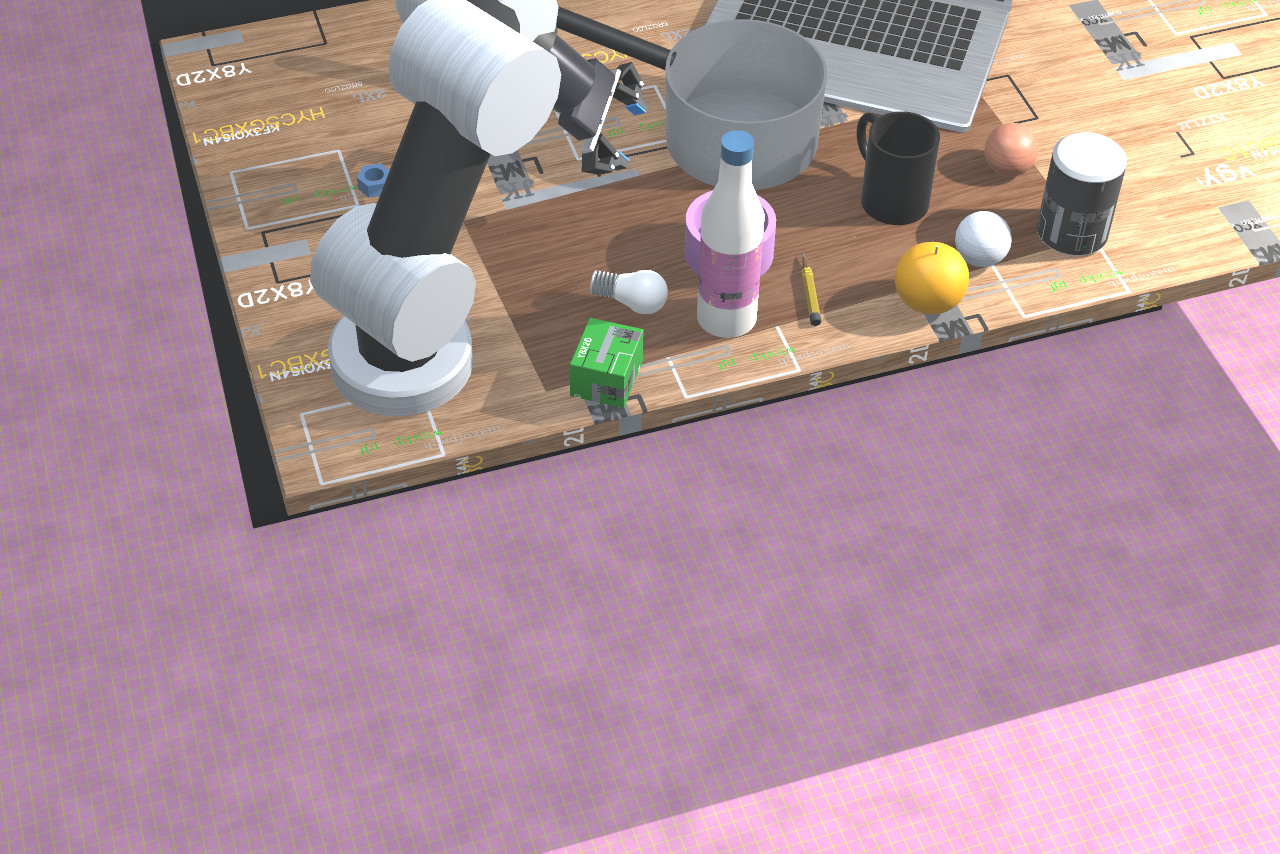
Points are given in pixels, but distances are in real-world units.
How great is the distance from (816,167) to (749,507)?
36.61 inches

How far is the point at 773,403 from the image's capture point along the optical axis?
318.5 centimetres

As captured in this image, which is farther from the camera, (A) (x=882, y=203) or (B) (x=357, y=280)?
(A) (x=882, y=203)

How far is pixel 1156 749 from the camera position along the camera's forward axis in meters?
2.785

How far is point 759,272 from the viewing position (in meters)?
2.004

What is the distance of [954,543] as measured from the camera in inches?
118.53

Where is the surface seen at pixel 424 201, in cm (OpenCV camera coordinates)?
(-19.4, -20.3, 185.5)

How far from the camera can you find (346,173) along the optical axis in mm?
2196

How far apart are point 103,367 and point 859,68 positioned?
145.2 centimetres

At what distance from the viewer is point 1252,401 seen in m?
3.199

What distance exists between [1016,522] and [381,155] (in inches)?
49.12

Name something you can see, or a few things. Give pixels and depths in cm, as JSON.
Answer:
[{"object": "pot", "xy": [731, 88], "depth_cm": 228.7}, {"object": "ball", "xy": [983, 239], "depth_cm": 207.2}]

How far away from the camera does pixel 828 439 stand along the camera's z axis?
10.296 feet

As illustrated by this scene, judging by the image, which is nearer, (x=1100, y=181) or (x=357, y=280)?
(x=357, y=280)

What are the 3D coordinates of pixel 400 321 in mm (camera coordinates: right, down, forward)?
(-217, -96, 1869)

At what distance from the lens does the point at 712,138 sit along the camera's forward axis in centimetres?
213.9

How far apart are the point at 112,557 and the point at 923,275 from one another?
1.452 meters

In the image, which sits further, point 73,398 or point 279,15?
point 73,398
